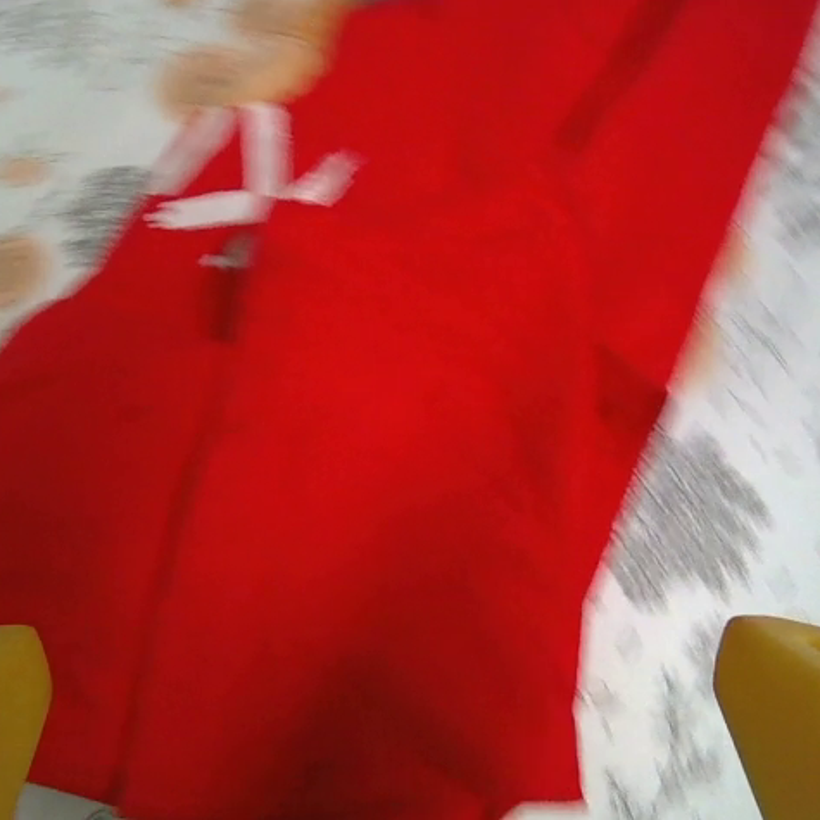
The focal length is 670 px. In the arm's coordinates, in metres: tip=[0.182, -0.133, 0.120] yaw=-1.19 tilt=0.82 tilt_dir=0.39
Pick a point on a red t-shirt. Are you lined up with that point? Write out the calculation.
Red t-shirt: at (378, 441)
Going straight down, the gripper lands at: (381, 657)
Error right in the picture ≈ 0.000 m
Error up in the picture ≈ 0.057 m
Picture right, in the arm's axes = (cos(yaw), sin(yaw)) = (cos(-1.19), sin(-1.19)) = (0.372, -0.928)
Picture up, in the arm's axes = (-sin(yaw), cos(yaw)) = (0.928, 0.372)
Move = error right × picture right + error up × picture up = 0.000 × (0.372, -0.928) + 0.057 × (0.928, 0.372) = (0.053, 0.021) m
New position = tip + move = (0.182, -0.133) + (0.053, 0.021) = (0.235, -0.112) m
Distance to move = √(0.053² + 0.021²) = 0.057 m
Lined up (within 0.02 m)? 0.057 ≥ 0.02, so no
